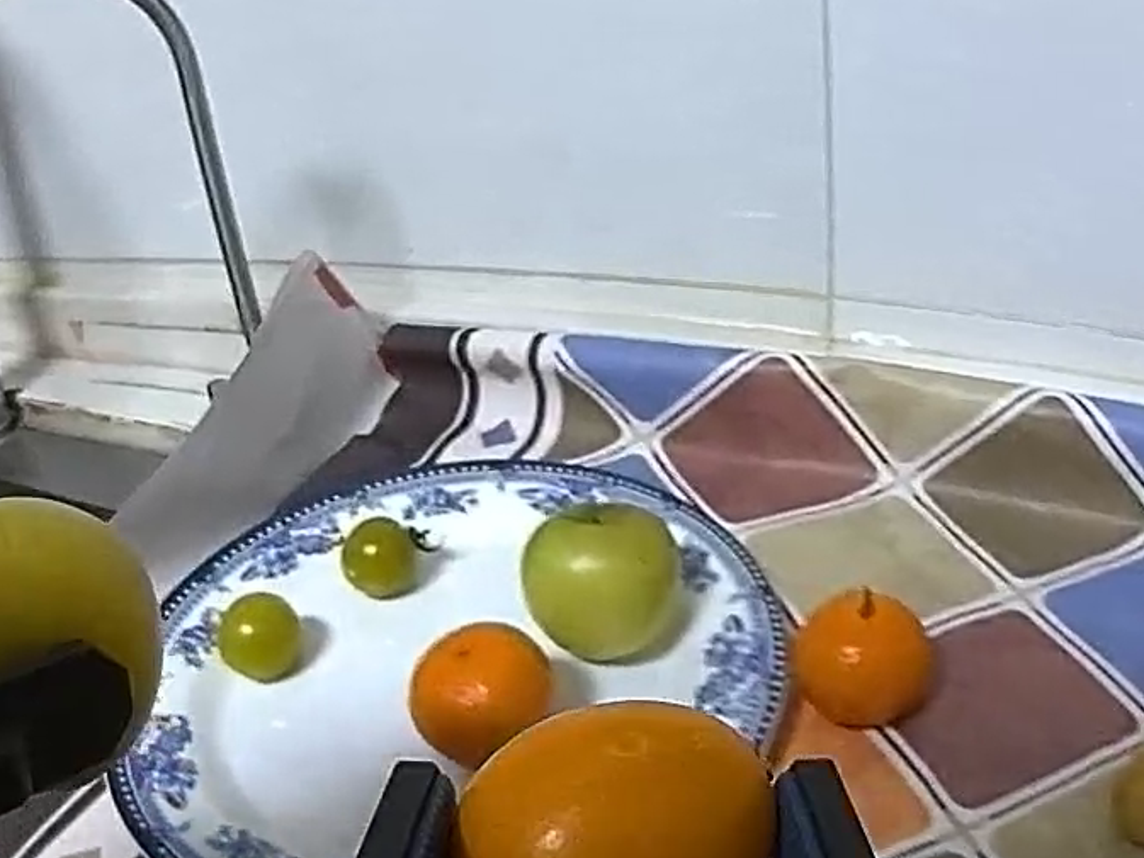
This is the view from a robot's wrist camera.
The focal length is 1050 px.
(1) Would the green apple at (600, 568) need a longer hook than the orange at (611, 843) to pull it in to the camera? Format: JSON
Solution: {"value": "yes"}
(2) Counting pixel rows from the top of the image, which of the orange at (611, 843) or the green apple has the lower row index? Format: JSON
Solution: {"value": "the green apple"}
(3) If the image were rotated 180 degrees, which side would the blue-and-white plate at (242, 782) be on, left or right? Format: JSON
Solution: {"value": "right"}
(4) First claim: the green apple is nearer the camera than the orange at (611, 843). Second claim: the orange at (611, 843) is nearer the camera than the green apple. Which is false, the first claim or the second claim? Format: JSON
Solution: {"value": "the first claim"}
